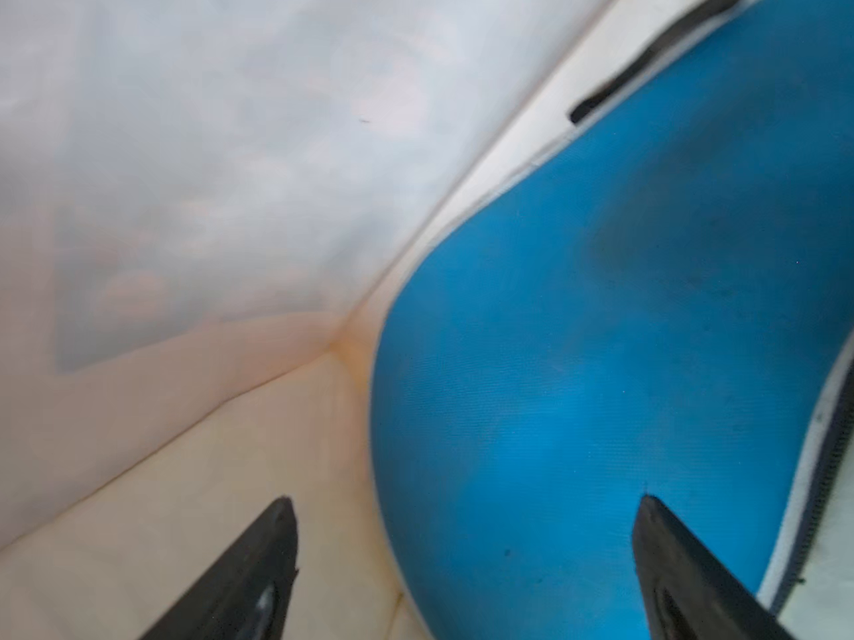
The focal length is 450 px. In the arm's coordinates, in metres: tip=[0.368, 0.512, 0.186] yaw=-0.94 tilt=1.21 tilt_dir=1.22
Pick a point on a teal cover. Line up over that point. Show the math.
Teal cover: at (682, 301)
Going straight down, the gripper lands at: (765, 514)
Offset right in the picture ≈ -0.005 m
Offset up in the picture ≈ 0.075 m
Picture right, in the arm's axes = (cos(yaw), sin(yaw)) = (cos(-0.94), sin(-0.94)) = (0.590, -0.808)
Picture up, in the arm's axes = (-sin(yaw), cos(yaw)) = (0.808, 0.590)
Move = offset right · picture right + offset up · picture up = -0.005 · (0.590, -0.808) + 0.075 · (0.808, 0.590) = (0.058, 0.048) m
New position = tip + move = (0.368, 0.512) + (0.058, 0.048) = (0.426, 0.560) m
Length of the move = √(0.058² + 0.048²) = 0.075 m
Already lined up (within 0.02 m)? 0.075 ≥ 0.02, so no
